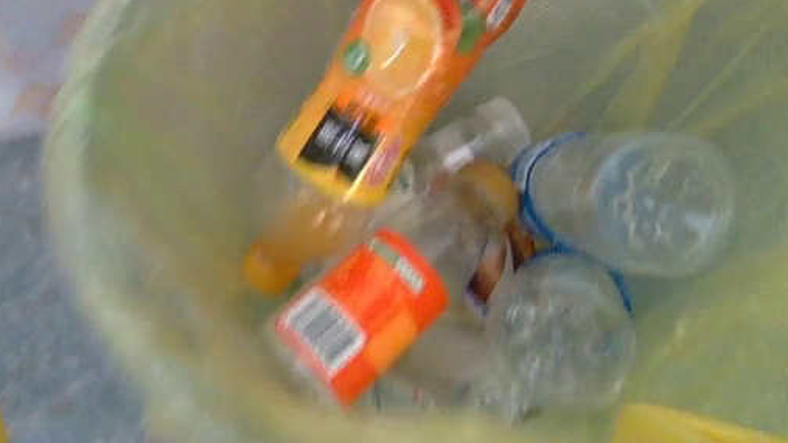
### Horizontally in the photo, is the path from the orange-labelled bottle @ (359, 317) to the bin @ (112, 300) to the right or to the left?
left

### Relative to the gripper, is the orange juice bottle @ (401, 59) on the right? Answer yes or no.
yes

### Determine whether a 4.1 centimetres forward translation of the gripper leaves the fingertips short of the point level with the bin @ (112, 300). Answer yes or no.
yes

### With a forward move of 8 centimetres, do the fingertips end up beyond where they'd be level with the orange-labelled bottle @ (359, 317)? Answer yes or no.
no

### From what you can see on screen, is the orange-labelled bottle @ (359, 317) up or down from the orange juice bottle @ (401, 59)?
down

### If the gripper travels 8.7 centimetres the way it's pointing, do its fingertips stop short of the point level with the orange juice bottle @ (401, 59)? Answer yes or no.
yes

